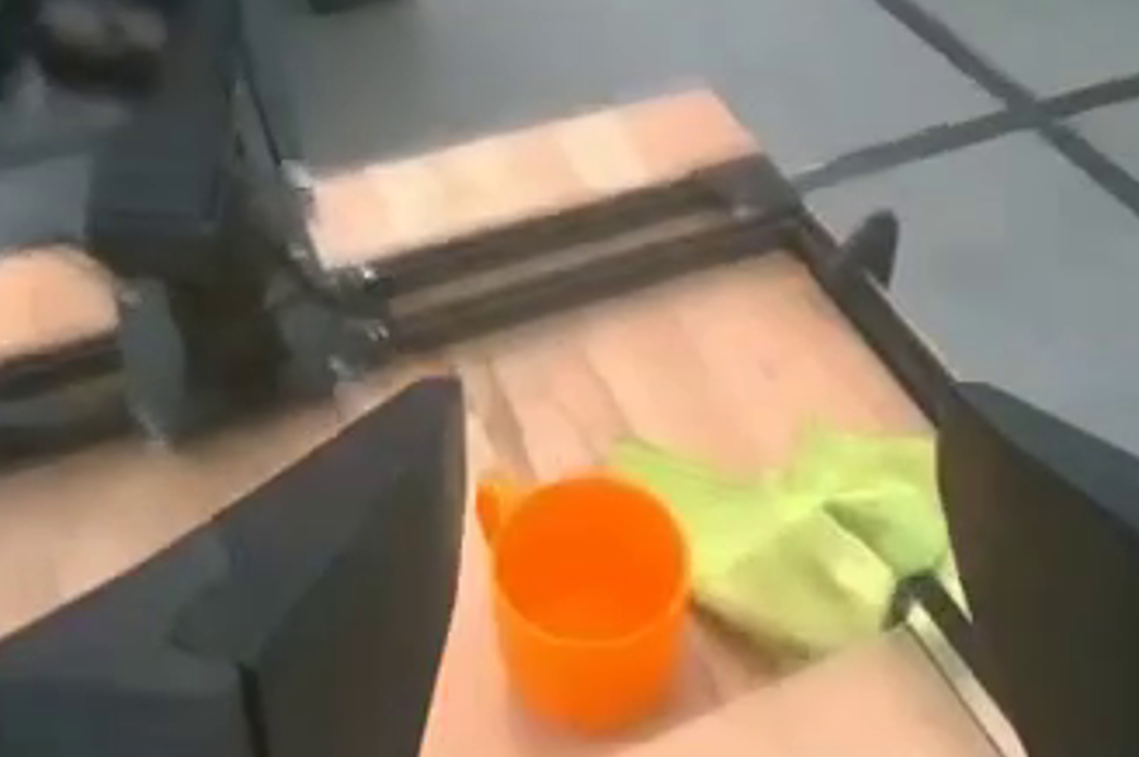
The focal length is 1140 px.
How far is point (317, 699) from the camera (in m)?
0.064
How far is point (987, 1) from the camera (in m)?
2.812
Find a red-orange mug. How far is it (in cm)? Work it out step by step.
Pixel: (588, 595)
Endpoints: (580, 473), (605, 729)
Span in the image = √((605 − 580)² + (729 − 473)²) = 257 px
Actual span ≈ 11.3 cm
Distance from the camera = focal length × actual span ÷ span in the image = 1140 × 11.3 ÷ 257 = 50.1 cm
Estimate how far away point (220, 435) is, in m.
0.651
